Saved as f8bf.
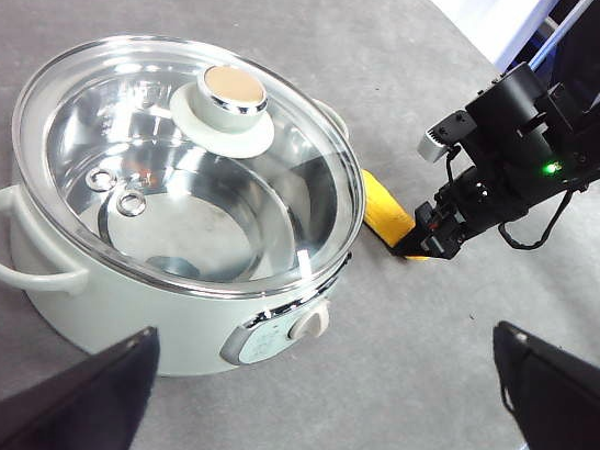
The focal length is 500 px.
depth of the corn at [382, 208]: 55.2 centimeters.
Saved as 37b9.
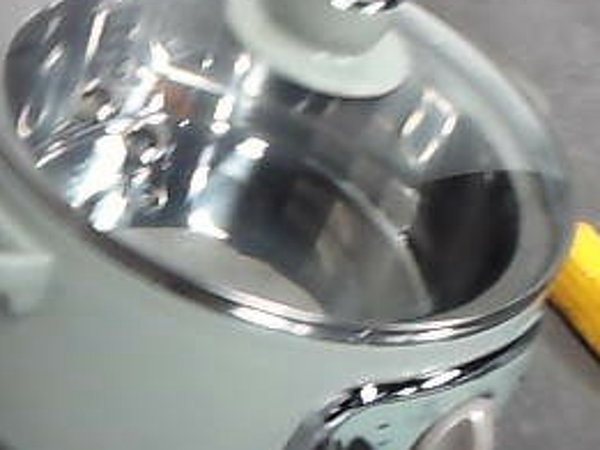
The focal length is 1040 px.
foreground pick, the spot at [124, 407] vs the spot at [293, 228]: The spot at [124, 407].
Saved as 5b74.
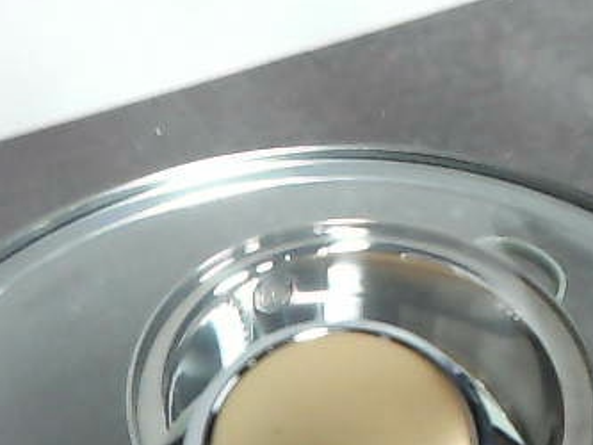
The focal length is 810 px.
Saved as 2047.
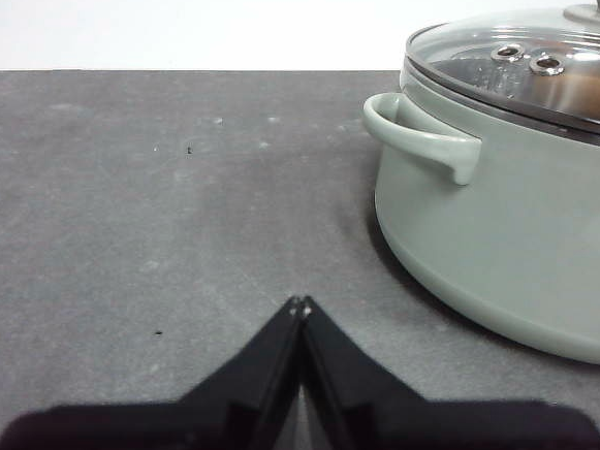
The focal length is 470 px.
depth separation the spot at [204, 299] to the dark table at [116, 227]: 6.1 centimeters.
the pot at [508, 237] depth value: 22.8 centimeters.
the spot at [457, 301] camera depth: 26.9 centimeters.
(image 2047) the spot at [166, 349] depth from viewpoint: 26.5 centimeters.
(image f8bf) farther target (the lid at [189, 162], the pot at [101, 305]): The lid.
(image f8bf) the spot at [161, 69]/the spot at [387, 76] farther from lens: The spot at [387, 76].
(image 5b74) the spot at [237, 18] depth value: 82.8 centimeters.
